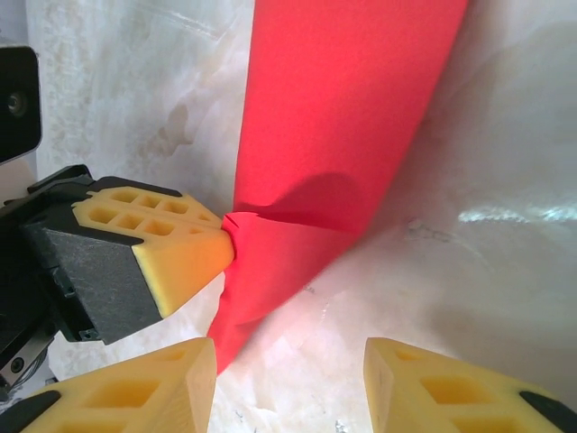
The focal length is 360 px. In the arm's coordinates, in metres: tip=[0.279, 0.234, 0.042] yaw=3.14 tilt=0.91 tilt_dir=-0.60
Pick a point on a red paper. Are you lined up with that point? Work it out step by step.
Red paper: at (343, 71)
Spot straight below the gripper: (365, 327)
Gap right in the picture ≈ 0.004 m
Gap up in the picture ≈ 0.079 m
Picture right, in the arm's axes = (cos(yaw), sin(yaw)) = (cos(3.14), sin(3.14)) = (-1.000, 0.002)
Picture up, in the arm's axes = (-sin(yaw), cos(yaw)) = (-0.002, -1.000)
Move = gap right * picture right + gap up * picture up = 0.004 * (-1.000, 0.002) + 0.079 * (-0.002, -1.000) = (-0.004, -0.079) m
Target = tip + move = (0.279, 0.234) + (-0.004, -0.079) = (0.275, 0.155) m
Length of the move = sqrt((-0.004)^2 + (-0.079)^2) = 0.079 m
Lined up (within 0.02 m)? 0.079 >= 0.02, so no
